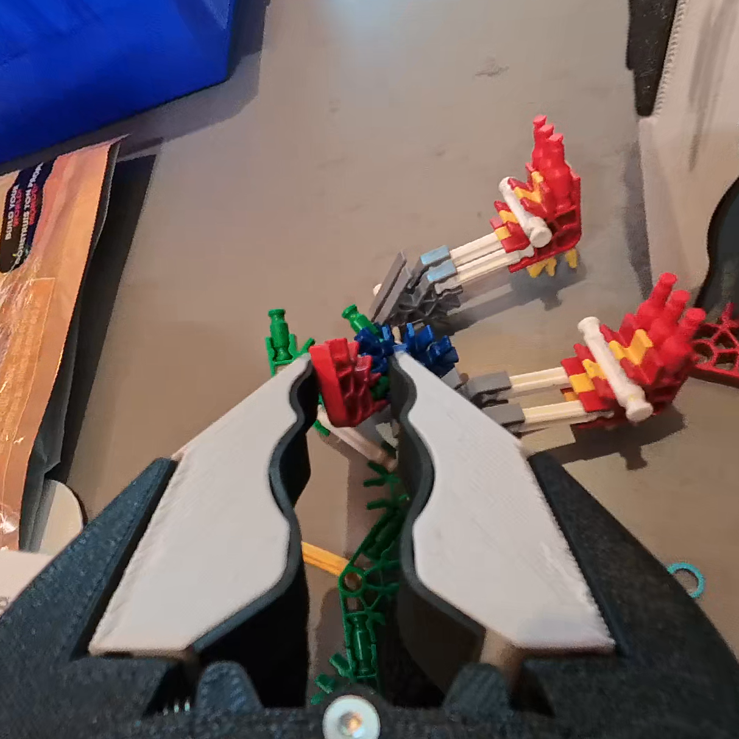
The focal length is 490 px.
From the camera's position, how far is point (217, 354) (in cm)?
21.9

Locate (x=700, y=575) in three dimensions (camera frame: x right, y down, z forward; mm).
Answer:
(90, 57, 131)

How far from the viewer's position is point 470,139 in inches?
8.45

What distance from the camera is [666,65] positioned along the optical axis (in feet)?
0.41

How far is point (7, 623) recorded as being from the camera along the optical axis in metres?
0.06

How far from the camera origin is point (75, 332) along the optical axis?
234mm

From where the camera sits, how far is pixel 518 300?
0.595ft

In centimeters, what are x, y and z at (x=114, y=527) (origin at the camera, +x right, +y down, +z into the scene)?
(-4.2, 2.6, 7.7)

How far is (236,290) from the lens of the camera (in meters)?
0.23

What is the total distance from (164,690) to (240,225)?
21.9 cm

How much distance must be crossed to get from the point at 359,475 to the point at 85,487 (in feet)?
0.43

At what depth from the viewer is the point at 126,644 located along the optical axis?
5.9cm

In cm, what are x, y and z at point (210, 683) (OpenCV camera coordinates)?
(-1.9, 3.8, 5.5)

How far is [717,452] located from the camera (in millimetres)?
143
